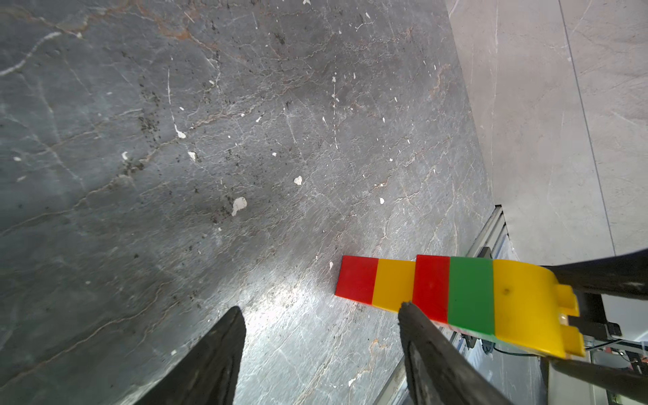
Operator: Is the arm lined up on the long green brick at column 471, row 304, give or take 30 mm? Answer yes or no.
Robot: No.
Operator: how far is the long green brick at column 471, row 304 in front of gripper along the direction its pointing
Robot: 15 mm.
